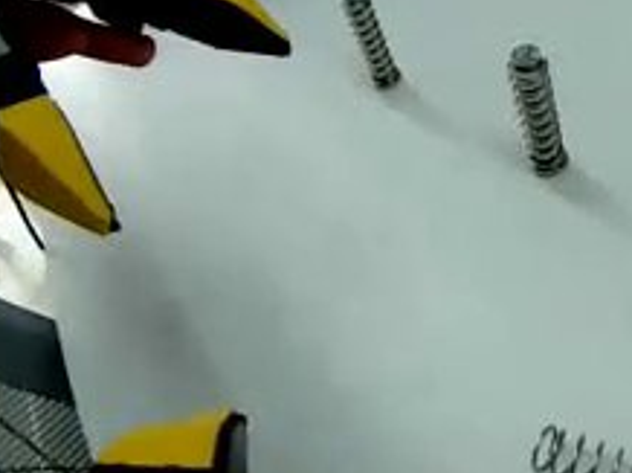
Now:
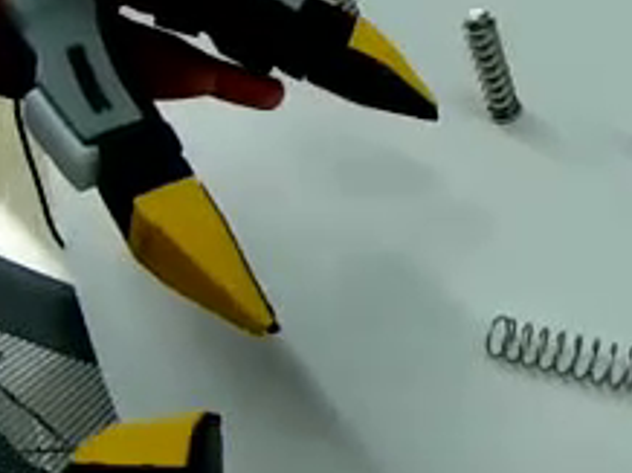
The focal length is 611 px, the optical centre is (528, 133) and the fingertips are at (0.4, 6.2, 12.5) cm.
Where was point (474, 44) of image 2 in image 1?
[520, 87]
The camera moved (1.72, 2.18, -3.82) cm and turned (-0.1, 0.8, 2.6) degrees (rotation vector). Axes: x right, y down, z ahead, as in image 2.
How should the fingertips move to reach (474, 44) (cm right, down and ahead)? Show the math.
Match in image 1: (520, 87)
Lens distortion: small
Without the rotation = (520, 87) rotated by (0.1, -0.8, -2.6) degrees = (509, 87)
Parallax in y = 87 - 44 = 43 px
Pixels from centre = 87 - 133 = -46 px
Depth = (focal length * move down - pixels from centre * move ahead) / parallax = (611 * 2.18 - (-46) * (-3.82)) / 43 = (1331.98 - 175.72) / 43 = 1156.26 / 43 = 26.9 cm
Right of the camera = (x - centre x) * depth / focal length = (474 - 528) * 26.9 / 611 = -2.4 cm
Down from the camera = (y - centre y) * depth / focal length = (44 - 133) * 26.9 / 611 = -3.9 cm
From the fingertips = (right, down, depth) - fingertips = (-2.4, -3.9, 26.9) - (0.4, 6.2, 12.5) = (-2.8, -10.1, 14.4) cm
Would closing now pinch that exact spot? no
